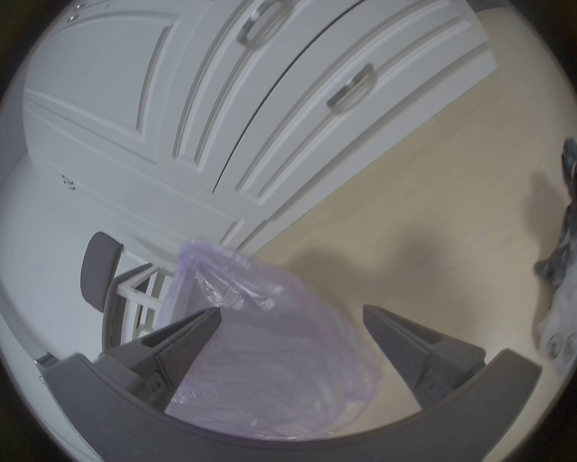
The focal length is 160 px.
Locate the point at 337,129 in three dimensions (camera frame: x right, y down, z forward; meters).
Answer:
(0.094, -0.196, 0.260)

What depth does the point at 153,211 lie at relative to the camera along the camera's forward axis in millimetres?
474

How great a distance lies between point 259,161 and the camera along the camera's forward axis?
1.076 feet

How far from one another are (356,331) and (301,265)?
0.209 metres

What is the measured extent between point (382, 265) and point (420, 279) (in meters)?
0.064

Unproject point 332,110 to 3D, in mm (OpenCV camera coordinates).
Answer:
(79, -219, 232)

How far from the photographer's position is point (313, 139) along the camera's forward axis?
0.923 feet

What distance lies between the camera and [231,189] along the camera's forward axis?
39.4 centimetres

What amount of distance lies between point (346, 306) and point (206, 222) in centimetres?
49.8

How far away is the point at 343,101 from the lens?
0.216 m

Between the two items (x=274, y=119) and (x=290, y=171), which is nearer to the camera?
(x=274, y=119)

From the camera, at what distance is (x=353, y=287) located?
247mm

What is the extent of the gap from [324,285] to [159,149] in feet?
1.646

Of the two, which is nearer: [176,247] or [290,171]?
[290,171]

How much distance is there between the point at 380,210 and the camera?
262mm

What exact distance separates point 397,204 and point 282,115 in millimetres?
262

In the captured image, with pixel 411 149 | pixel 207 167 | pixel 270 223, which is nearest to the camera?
pixel 411 149

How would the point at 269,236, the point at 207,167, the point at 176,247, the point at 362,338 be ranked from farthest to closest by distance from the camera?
the point at 176,247, the point at 269,236, the point at 207,167, the point at 362,338

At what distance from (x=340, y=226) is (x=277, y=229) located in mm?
254

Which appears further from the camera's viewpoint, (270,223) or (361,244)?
(270,223)

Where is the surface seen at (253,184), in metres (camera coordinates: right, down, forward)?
(-0.089, -0.119, 0.379)

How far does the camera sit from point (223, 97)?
0.705ft

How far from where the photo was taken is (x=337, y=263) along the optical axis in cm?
30.0
